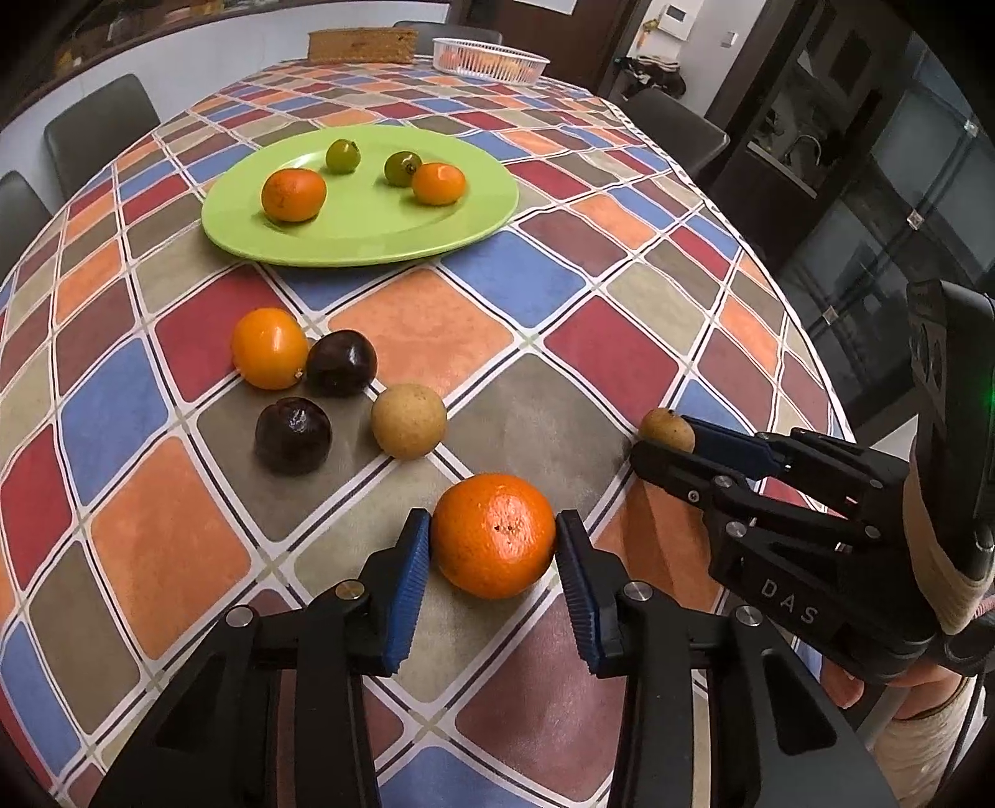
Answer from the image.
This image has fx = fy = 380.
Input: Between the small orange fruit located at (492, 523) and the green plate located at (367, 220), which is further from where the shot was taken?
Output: the green plate
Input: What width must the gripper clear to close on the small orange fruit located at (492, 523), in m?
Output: 0.038 metres
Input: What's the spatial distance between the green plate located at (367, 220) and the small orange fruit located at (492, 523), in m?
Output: 0.196 metres
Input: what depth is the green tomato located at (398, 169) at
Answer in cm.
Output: 21.5 centimetres
